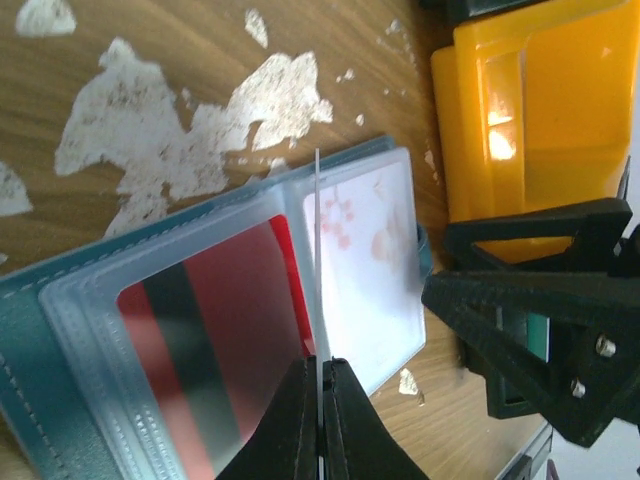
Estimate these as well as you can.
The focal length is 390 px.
Of point 295,421 and point 387,332, which lies nearer to the camera?
A. point 295,421
B. point 387,332
-> A
Find which of point 600,214 and point 437,454 lies farther from the camera.
A. point 600,214
B. point 437,454
-> B
Is point 323,250 out past 200 millimetres from the camera?
A. No
B. Yes
-> A
What's the distance from my viewpoint to point 429,145?
A. 121 millimetres
B. 212 millimetres
C. 69 millimetres
D. 371 millimetres
-> B
Estimate the real-world distance between point 295,421 and point 387,332.
A. 187 millimetres
B. 108 millimetres
-> B
